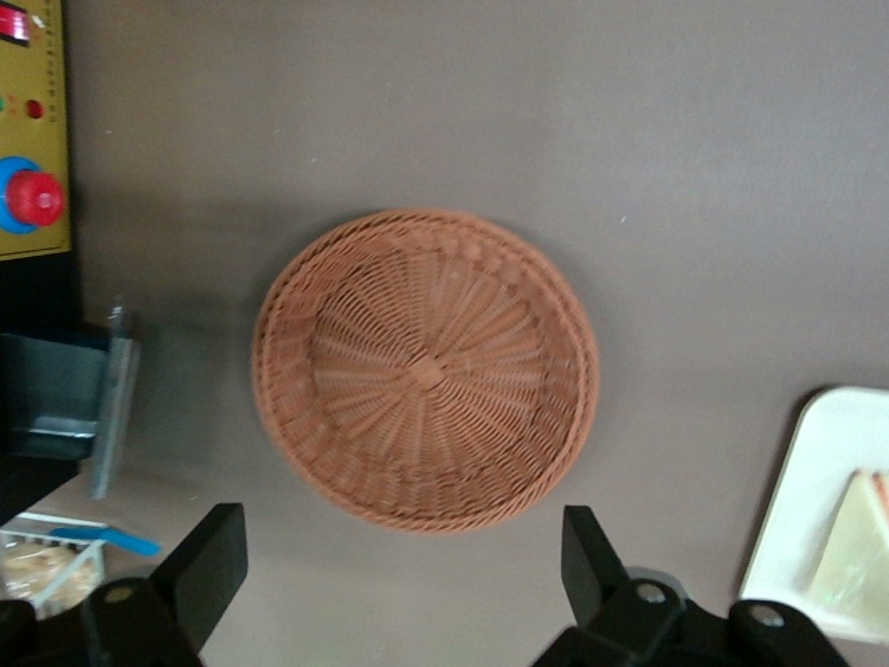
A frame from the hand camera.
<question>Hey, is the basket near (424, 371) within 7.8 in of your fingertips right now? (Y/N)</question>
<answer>N</answer>
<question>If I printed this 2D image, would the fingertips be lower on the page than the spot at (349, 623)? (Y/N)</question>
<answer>N</answer>
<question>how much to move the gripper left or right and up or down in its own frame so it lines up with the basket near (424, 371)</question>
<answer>left 0.3 in / down 1.2 in</answer>
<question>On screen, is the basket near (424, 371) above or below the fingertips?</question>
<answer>above</answer>
